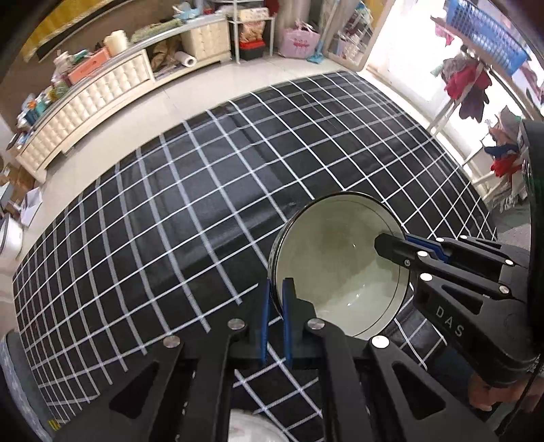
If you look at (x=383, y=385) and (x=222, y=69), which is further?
(x=222, y=69)

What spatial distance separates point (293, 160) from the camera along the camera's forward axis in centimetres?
30.7

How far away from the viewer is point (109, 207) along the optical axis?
0.867 ft

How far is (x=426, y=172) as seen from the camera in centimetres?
32.1

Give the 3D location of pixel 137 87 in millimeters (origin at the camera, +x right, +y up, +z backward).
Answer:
(-896, 911, -905)

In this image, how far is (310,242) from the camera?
153 mm

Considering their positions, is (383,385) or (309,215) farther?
(309,215)

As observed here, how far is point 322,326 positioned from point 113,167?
0.415m

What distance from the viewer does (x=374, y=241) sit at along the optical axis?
15.5cm

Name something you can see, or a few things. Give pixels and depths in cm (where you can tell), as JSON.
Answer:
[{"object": "white dish", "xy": [255, 428]}, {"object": "pale bowl", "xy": [336, 258], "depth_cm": 16.2}]

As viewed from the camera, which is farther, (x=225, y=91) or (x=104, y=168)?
(x=225, y=91)

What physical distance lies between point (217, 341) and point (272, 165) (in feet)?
0.890

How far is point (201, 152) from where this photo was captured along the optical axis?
0.306 m

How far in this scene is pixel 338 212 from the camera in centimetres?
15.2

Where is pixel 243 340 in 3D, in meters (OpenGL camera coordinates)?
(-0.012, -0.044, -0.072)

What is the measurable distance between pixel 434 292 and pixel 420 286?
1.2cm

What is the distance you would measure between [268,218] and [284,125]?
7.08 inches

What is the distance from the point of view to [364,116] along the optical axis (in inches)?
14.34
